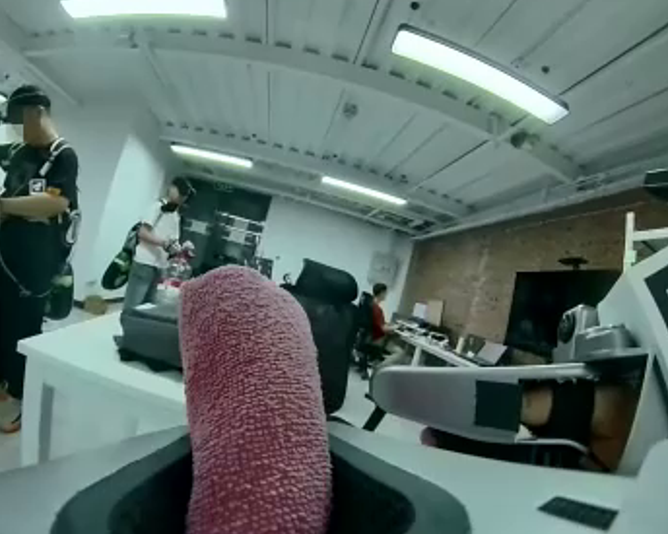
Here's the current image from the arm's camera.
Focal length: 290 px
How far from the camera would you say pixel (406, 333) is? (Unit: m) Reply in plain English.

It's about 4.22 m away.

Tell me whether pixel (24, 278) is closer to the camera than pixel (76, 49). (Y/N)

Y.

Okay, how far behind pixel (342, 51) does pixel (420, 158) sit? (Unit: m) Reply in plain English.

Looks like 1.53 m.

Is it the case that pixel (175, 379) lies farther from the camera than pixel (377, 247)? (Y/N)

N.

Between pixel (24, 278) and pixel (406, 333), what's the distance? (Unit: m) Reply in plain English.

My estimate is 4.24 m.

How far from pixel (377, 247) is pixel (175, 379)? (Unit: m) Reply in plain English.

Roughly 4.86 m.

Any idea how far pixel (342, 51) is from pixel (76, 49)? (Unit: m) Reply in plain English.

roughly 2.45 m

